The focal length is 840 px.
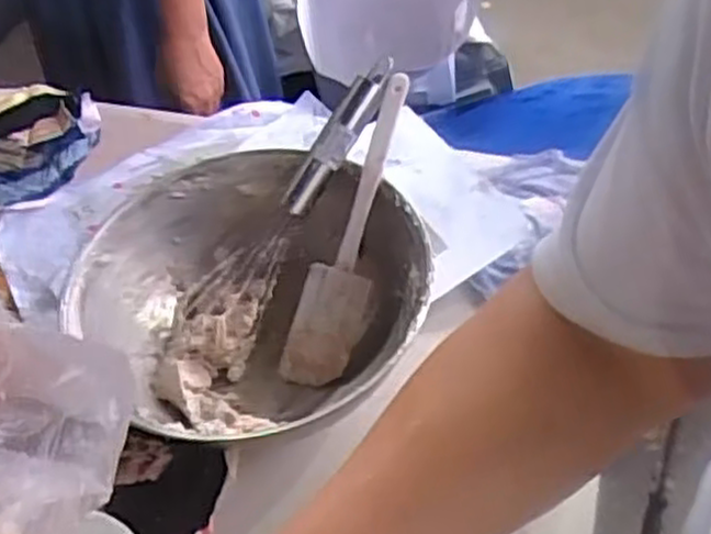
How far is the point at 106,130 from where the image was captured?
0.792m

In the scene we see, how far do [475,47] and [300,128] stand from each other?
2.066ft

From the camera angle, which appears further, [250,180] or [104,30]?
[104,30]

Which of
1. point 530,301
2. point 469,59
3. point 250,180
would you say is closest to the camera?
point 530,301

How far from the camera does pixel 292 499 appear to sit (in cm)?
55.4

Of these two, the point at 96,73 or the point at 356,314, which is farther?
the point at 96,73

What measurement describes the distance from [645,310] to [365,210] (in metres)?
0.309

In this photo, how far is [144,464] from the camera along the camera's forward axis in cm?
55.8

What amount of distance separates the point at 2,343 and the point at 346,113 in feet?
1.208

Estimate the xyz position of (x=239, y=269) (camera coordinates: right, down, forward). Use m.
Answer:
(-0.082, 0.002, 0.598)

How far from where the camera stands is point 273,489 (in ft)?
1.821

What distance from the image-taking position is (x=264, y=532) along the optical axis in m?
0.542

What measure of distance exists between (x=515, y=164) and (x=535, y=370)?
389 millimetres

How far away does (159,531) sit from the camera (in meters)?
0.531

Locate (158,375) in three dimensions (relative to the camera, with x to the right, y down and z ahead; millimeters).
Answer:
(-135, 74, 581)

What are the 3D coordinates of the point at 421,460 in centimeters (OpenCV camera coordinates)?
(2.6, 7.7, 33.5)

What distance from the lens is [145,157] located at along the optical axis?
0.752 metres

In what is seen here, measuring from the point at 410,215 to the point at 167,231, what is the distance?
0.185 metres

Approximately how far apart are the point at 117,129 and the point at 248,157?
0.751 ft

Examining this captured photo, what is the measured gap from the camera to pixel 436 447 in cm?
33.6

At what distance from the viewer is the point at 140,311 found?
0.611m

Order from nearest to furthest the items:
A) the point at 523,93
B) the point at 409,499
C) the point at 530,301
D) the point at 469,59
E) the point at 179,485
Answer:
the point at 409,499, the point at 530,301, the point at 179,485, the point at 523,93, the point at 469,59
